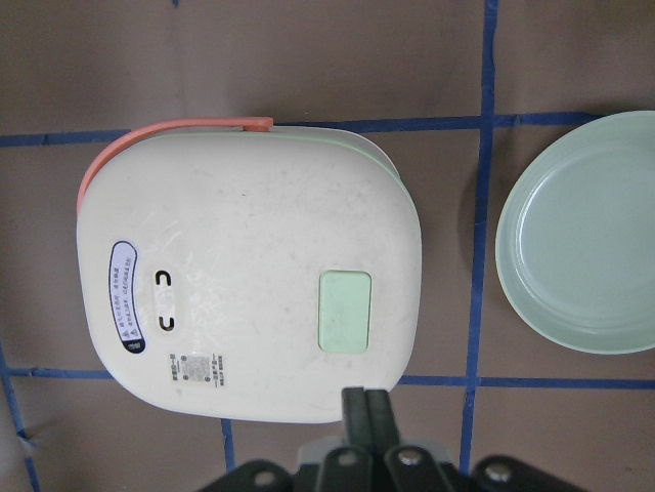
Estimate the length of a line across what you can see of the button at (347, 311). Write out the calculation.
True span ≈ 2.6 cm
Endpoints: (319, 311), (370, 312)
Span in the image = √((370 − 319)² + (312 − 311)²) = 51 px
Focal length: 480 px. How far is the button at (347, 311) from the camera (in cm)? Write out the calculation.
Depth = focal length × true span ÷ span in the image = 480 × 2.6 ÷ 51 = 24.5 cm
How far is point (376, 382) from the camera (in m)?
0.255
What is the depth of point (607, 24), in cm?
35.5
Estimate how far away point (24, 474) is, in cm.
54.1
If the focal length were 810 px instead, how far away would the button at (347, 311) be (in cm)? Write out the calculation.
Depth = focal length × true span ÷ span in the image = 810 × 2.6 ÷ 51 = 41.3 cm
